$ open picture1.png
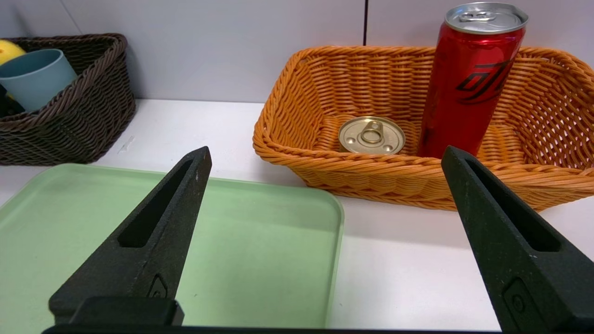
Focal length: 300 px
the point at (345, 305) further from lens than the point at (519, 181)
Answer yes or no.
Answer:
yes
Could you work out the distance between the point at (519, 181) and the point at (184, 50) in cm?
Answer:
41.2
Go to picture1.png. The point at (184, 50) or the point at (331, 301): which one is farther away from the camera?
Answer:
point at (184, 50)
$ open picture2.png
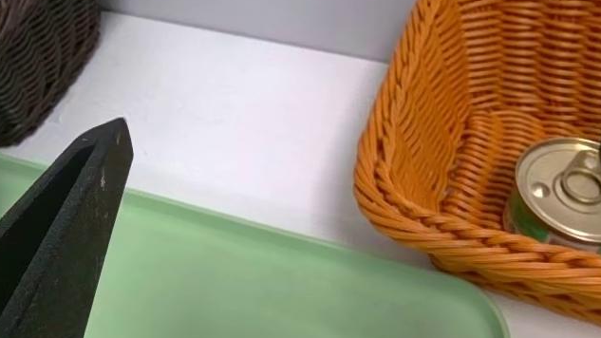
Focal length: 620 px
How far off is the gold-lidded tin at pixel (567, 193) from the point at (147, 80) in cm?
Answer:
28.9
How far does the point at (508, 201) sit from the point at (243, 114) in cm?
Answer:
18.3
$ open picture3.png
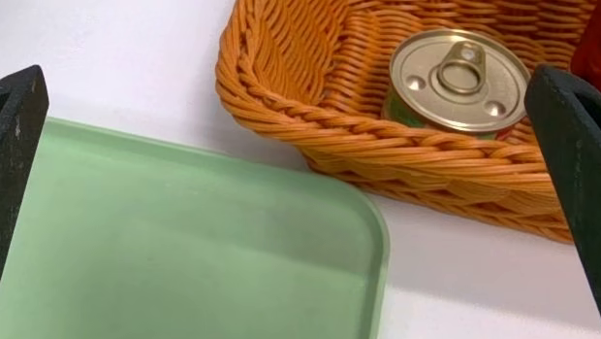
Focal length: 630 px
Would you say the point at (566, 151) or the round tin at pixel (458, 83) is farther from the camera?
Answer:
round tin at pixel (458, 83)
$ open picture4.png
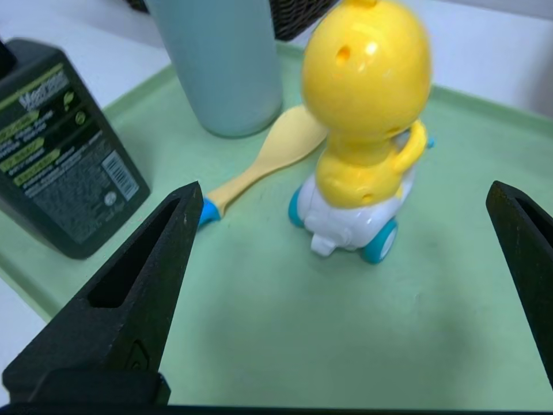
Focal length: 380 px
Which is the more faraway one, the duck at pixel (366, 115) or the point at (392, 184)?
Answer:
point at (392, 184)
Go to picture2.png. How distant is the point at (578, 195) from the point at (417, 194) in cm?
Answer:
7.7
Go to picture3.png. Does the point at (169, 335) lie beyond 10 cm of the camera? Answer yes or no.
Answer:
yes
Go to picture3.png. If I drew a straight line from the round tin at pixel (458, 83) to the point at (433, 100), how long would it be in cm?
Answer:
1.7
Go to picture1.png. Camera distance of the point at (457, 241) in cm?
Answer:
27.4
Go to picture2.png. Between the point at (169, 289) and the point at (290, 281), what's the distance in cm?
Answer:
6.4
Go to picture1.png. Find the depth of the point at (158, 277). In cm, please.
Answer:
7.8
